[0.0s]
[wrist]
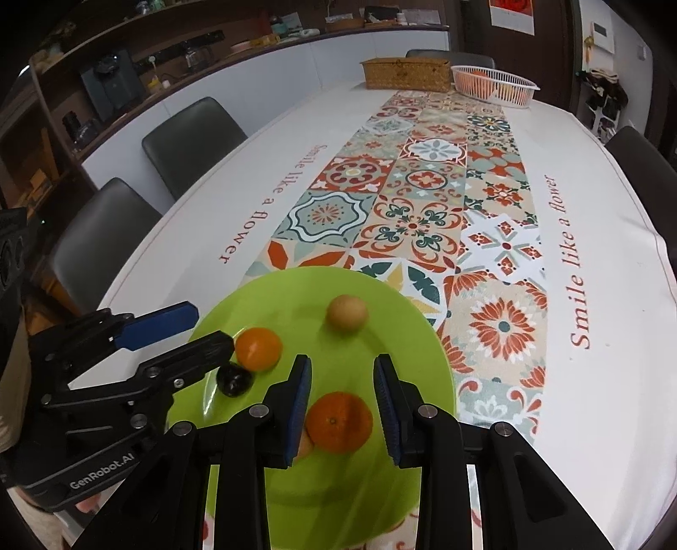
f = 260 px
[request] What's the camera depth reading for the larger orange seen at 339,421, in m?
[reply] 0.132 m
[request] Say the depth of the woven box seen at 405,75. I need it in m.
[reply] 0.532 m
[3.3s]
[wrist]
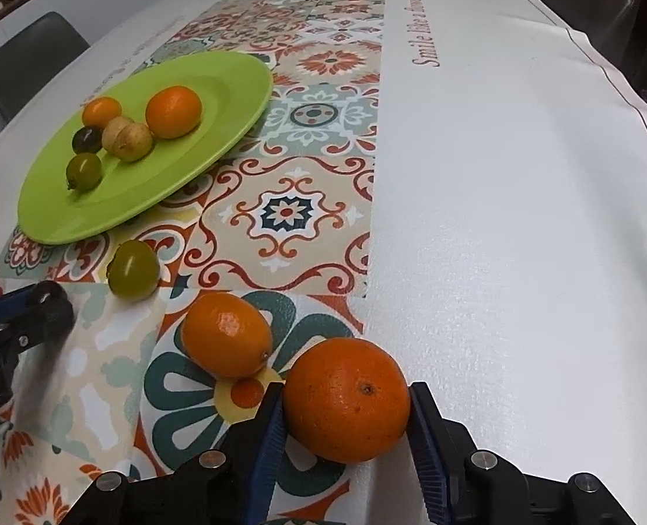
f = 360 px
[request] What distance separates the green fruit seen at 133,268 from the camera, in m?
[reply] 0.147 m
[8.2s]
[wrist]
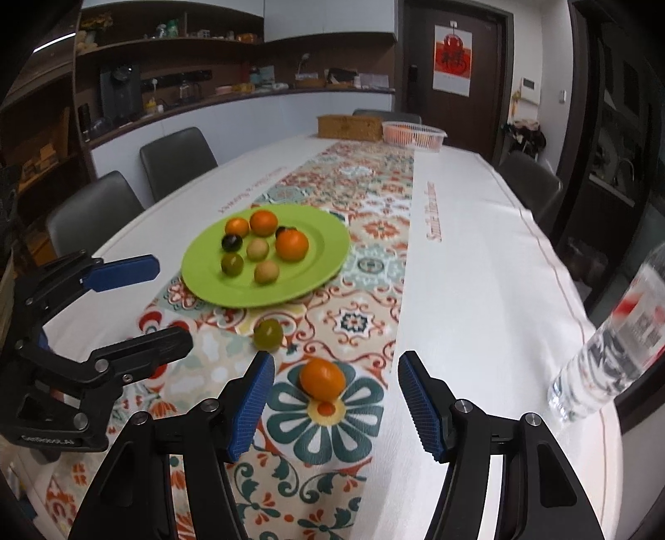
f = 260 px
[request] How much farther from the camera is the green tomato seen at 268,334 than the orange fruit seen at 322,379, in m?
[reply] 0.032 m
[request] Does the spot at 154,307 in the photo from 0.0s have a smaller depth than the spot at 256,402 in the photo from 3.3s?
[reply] nope
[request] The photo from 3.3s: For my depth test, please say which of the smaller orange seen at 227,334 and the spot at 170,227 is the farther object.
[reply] the spot at 170,227
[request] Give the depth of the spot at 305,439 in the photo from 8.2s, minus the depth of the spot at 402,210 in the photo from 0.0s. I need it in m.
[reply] -0.106 m
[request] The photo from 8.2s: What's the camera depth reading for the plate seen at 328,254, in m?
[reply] 0.299 m
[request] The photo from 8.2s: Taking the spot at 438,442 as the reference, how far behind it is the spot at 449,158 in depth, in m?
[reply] 0.700 m
